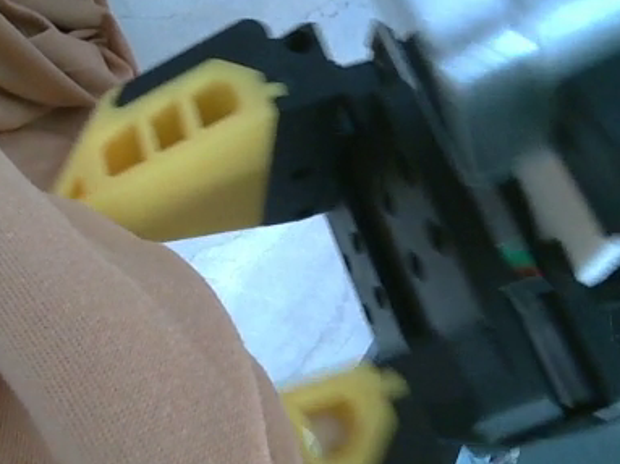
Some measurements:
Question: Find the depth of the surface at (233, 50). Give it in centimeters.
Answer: 13.9 cm

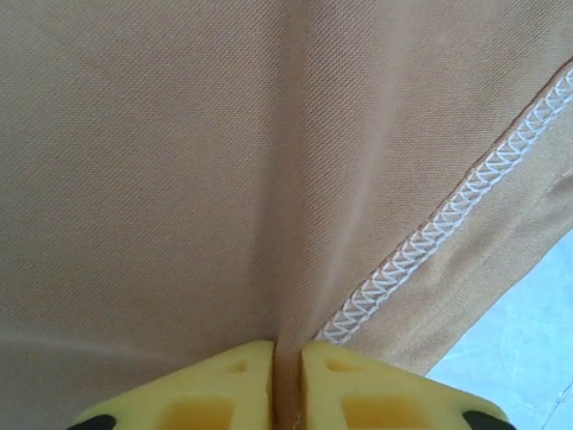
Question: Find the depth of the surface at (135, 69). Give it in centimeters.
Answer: 7.1 cm

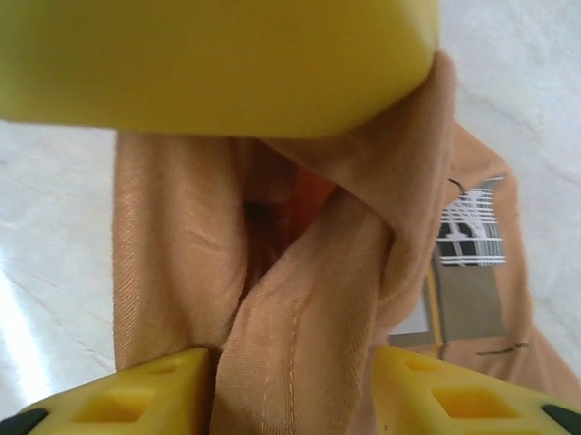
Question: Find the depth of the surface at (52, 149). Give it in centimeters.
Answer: 24.1 cm

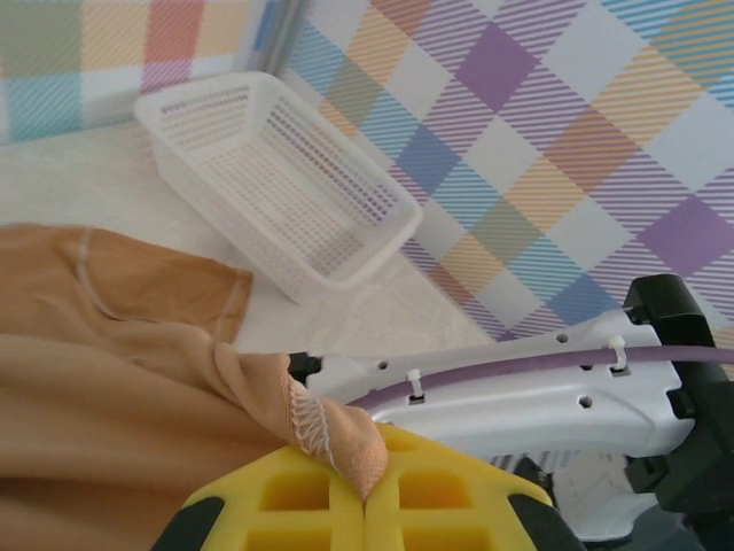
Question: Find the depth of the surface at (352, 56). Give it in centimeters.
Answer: 74.2 cm

